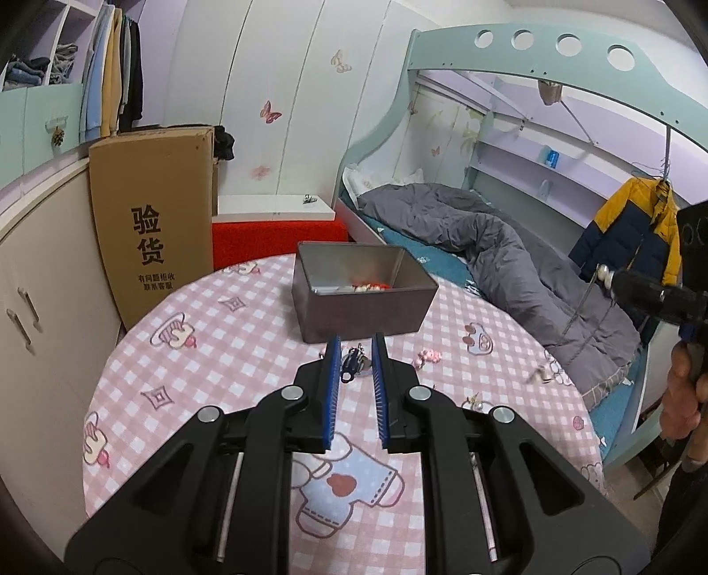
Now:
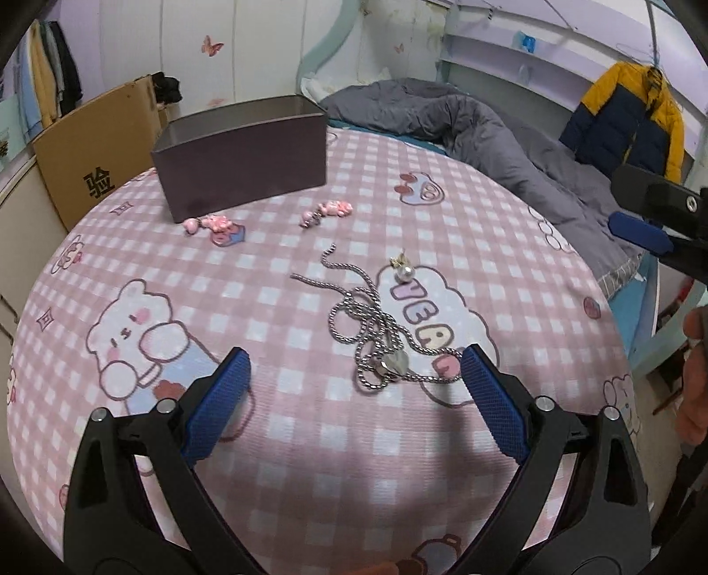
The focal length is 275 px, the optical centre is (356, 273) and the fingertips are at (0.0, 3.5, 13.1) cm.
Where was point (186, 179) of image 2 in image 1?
[325, 313]
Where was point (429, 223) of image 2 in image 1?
[486, 370]
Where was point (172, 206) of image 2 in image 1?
[305, 328]
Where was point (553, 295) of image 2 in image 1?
[555, 417]
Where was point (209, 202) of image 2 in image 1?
[336, 333]
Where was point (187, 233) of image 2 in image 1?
[321, 356]
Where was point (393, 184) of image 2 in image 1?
[461, 335]
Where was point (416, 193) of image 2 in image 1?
[476, 344]
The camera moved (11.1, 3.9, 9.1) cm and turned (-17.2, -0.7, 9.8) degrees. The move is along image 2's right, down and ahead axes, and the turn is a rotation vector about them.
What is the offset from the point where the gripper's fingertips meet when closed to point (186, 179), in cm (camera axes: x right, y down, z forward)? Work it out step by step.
In image 1: (325, 313)
Lens distortion: too large to triangulate
Depth ≈ 17.3 cm
Right of the camera ≈ -13.1 cm
Down from the camera ≈ -7.3 cm
From the fingertips = (right, down, depth) - fingertips = (-13.1, -7.3, 17.3) - (0.0, 3.5, 13.1) = (-13.1, -10.8, 4.2) cm
Is that point where the fingertips would close? no
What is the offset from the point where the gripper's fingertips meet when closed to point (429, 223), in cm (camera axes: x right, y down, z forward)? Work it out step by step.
In image 1: (486, 370)
Lens distortion: too large to triangulate
Depth ≈ 21.3 cm
Right of the camera ≈ 5.9 cm
Down from the camera ≈ -4.0 cm
From the fingertips = (right, down, depth) - fingertips = (5.9, -4.0, 21.3) - (0.0, 3.5, 13.1) = (5.9, -7.5, 8.2) cm
Is that point where the fingertips would close? no
